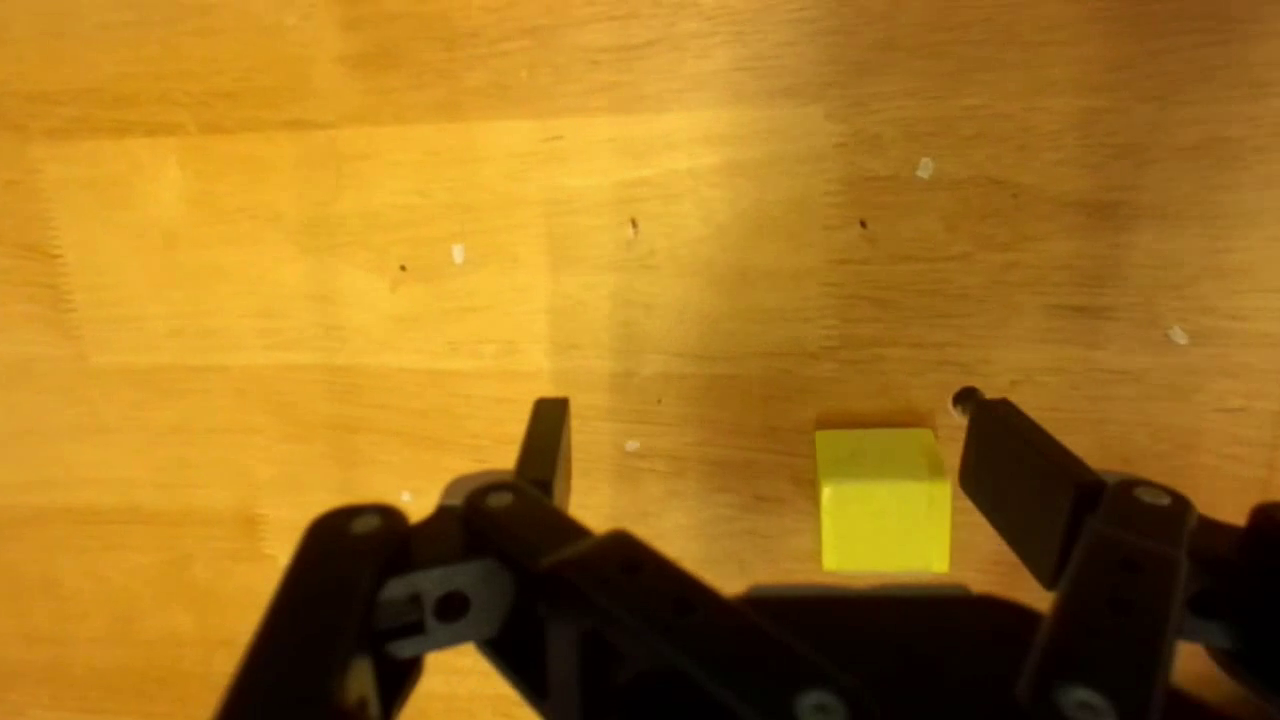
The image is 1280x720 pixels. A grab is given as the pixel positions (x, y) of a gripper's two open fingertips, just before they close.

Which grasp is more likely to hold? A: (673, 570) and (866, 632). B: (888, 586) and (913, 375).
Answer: B

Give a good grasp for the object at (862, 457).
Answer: [[777, 486], [974, 480]]

